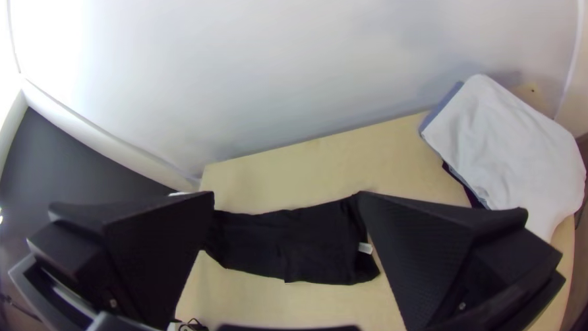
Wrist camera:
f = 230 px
Prompt: Which one is less deep in the scene, the point at (405, 217) or the small white tag at pixel (364, 248)? Answer in JSON.
Response: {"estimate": "point at (405, 217)"}

Prompt: Estimate the distance between the camera and the point at (197, 142). I need it in cm. Answer in JSON.
Response: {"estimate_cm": 90.7}

Prompt: So how far away from us is the point at (145, 107) in this picture (cm)? Answer in JSON.
Response: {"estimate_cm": 69.5}

